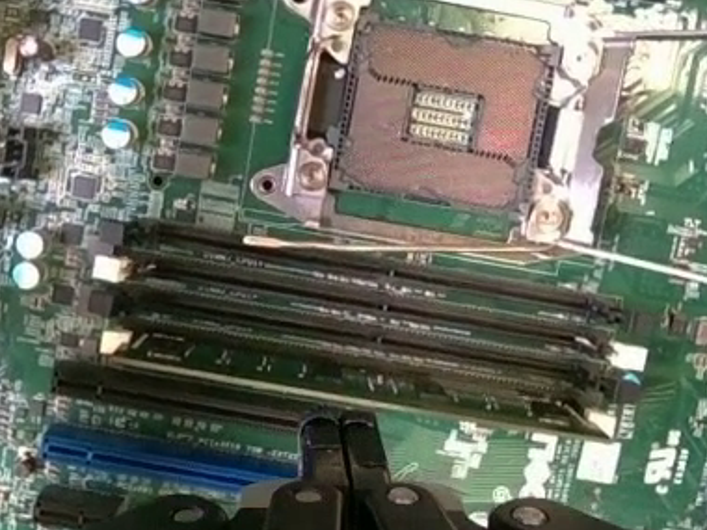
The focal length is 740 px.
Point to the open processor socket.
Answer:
[434,114]

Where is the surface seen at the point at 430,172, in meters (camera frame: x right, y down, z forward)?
(0.022, -0.027, 0.216)

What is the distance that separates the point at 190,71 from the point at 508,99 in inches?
3.66

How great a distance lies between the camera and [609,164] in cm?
21.6

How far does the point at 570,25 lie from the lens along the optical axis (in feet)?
0.701

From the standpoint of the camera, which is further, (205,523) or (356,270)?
(356,270)

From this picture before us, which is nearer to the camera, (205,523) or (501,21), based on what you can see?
(205,523)

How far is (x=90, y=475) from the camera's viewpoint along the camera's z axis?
0.226m

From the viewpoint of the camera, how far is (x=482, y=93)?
214 mm

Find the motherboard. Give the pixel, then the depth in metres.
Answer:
[64, 39], 0.204 metres

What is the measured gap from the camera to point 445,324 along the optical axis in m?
0.222

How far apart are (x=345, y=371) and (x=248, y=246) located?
4.6 cm

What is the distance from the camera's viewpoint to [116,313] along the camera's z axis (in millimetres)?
201

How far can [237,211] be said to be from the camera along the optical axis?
216mm

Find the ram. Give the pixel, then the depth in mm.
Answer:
(434,391), 209 mm

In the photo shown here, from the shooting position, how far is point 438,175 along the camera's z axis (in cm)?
21.7

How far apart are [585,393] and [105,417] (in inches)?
5.65

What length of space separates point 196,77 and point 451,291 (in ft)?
0.321

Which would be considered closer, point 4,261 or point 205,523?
point 205,523

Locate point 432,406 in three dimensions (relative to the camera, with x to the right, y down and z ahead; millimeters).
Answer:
(21, 38, 202)
